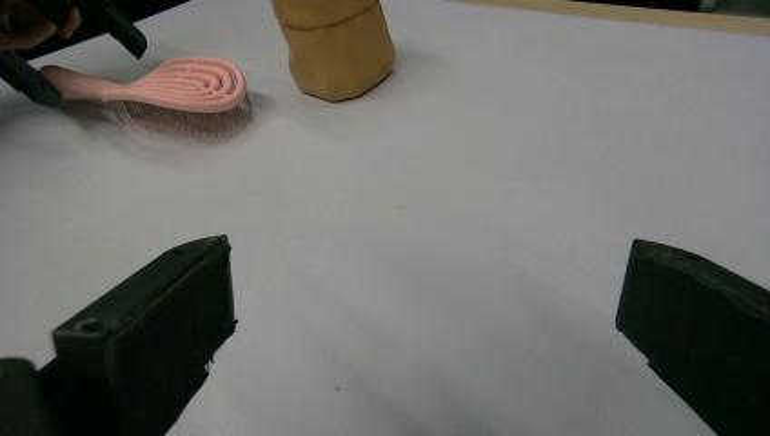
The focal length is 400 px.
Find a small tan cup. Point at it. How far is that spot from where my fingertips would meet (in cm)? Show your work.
Where the fingertips would meet: at (415, 241), depth: about 11.2 cm
Small tan cup: at (335, 29), depth: about 26.9 cm
Forward = object depth - fingertip depth = 26.9 - 11.2 = 15.7 cm
Right of the fingertips: about -4.3 cm
Down from the fingertips: about -13.5 cm
Straight-line distance = sqrt(forward^2 + right^2 + down^2) = sqrt(15.7^2 + (-4.3)^2 + (-13.5)^2) = 21.1 cm
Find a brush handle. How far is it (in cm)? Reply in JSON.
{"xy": [80, 86], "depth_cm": 33.6}
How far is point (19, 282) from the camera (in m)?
0.217
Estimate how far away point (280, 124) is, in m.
0.297
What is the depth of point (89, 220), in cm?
24.6
